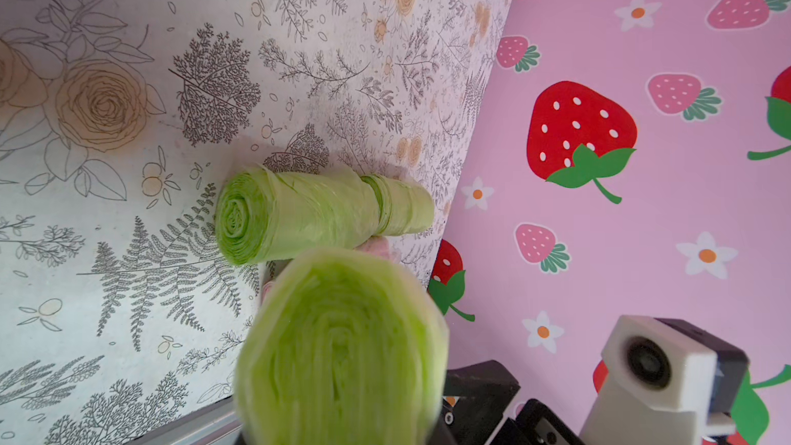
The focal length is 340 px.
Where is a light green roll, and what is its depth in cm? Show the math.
Location: (407, 205)
Edges: (395, 179), (408, 233)
Span in the image = √((408 − 395)² + (233 − 179)²) = 56 px
Real span ≈ 5.8 cm
Distance = focal length × real span ÷ span in the image = 340 × 5.8 ÷ 56 = 35.2 cm
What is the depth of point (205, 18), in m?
0.18
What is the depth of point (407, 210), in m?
0.35
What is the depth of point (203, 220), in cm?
21.5
